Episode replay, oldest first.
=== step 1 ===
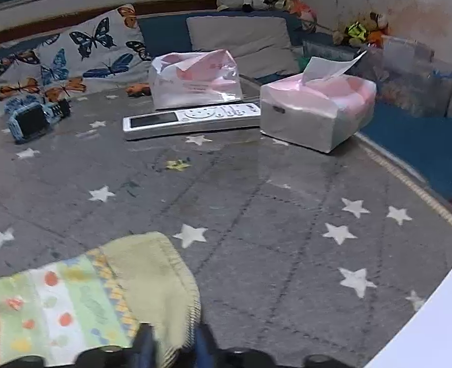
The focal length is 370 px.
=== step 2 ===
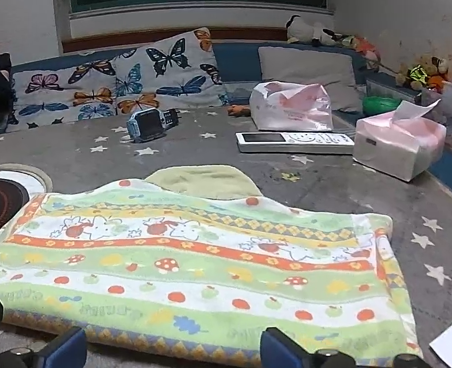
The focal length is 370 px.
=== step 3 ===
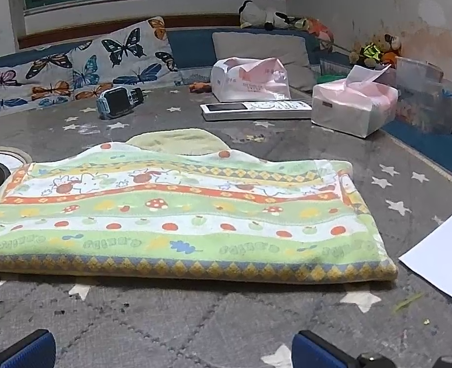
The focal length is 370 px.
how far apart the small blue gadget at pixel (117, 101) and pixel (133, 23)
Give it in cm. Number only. 212.0
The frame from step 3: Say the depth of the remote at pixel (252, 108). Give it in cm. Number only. 50.3
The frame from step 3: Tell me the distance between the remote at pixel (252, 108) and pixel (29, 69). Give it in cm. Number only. 171.6
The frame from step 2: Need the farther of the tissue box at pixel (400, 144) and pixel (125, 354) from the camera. tissue box at pixel (400, 144)
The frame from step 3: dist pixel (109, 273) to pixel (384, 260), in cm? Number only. 16.5
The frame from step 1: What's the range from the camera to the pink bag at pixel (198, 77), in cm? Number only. 47.7
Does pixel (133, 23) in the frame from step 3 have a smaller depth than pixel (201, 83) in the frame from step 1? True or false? false
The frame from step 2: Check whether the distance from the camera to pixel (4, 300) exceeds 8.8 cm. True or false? true
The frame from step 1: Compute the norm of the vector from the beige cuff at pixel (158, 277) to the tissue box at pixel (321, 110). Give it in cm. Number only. 23.4
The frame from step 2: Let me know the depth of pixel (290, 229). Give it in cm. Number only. 27.2
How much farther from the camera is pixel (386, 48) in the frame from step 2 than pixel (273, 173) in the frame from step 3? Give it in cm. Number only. 193.1
